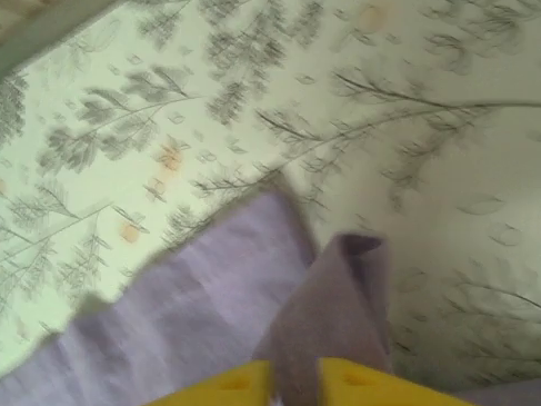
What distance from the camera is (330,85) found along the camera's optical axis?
0.489 ft

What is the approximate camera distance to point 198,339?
18.3 cm

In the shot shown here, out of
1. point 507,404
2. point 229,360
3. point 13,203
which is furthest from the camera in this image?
point 13,203

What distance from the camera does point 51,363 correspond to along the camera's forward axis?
0.779 feet

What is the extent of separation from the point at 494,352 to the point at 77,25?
0.743ft

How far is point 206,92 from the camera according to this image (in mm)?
177

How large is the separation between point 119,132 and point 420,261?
0.473ft

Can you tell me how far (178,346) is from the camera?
188mm

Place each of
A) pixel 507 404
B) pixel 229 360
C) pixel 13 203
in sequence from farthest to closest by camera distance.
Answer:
pixel 13 203 > pixel 229 360 > pixel 507 404

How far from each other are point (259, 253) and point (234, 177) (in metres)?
0.031

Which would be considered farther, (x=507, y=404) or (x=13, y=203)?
(x=13, y=203)

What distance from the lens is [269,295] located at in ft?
0.539

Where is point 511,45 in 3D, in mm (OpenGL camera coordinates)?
(69, 45, -120)

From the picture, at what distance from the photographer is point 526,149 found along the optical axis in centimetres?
11.9

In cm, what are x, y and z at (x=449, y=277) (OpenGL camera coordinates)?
(5.5, -2.3, -13.1)

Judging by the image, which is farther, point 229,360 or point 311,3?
point 229,360

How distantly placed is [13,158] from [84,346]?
0.112 m

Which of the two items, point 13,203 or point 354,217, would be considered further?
point 13,203

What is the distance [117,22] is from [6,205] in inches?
5.02

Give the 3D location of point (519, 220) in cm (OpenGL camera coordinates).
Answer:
(7.2, -0.5, -12.1)

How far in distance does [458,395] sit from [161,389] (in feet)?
0.410

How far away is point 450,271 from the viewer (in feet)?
0.430

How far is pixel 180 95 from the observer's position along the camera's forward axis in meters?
0.183
